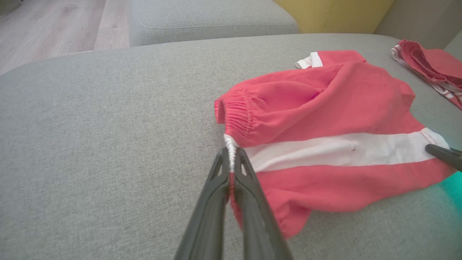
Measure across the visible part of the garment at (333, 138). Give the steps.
Actual size ≈ 15.6 cm
Endpoints: (306, 68), (361, 208)
Size in pixels = sqrt((361 - 306)^2 + (208 - 68)^2) = 150 px
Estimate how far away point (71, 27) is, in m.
1.154
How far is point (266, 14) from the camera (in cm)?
58.2
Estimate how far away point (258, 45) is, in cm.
34.9
